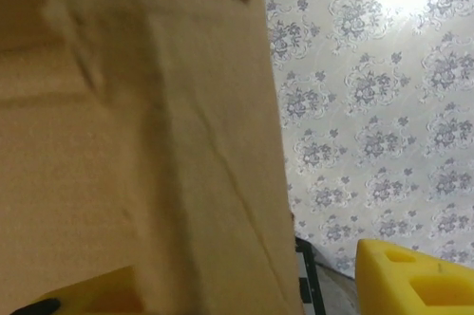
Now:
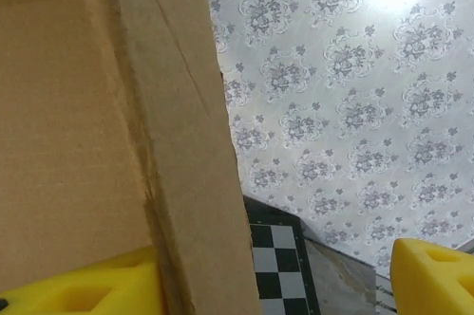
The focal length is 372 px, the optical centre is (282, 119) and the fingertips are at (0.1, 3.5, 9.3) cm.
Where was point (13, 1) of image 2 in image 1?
[14, 103]
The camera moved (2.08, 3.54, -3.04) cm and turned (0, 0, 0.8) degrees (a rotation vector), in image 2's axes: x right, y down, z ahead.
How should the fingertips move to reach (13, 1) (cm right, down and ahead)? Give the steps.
Same point in image 1: (14, 103)
Lens distortion: small
Without the rotation = (14, 103) rotated by (0, 0, -0.8) degrees = (14, 107)
Shift in y = 107 − 1 = 106 px
Pixels from centre = 107 − 119 = -12 px
Depth = (focal length × move down − pixels from centre × move ahead) / shift = (372 × 3.54 − (-12) × (-3.04)) / 106 = (1316.88 − 36.48) / 106 = 1280.4 / 106 = 12.1 cm
Right of the camera ≈ -8.9 cm
Down from the camera ≈ -3.9 cm
From the fingertips = (right, down, depth) − fingertips = (-8.9, -3.9, 12.1) − (0.1, 3.5, 9.3) = (-9.0, -7.4, 2.8) cm
Between the fingers? no
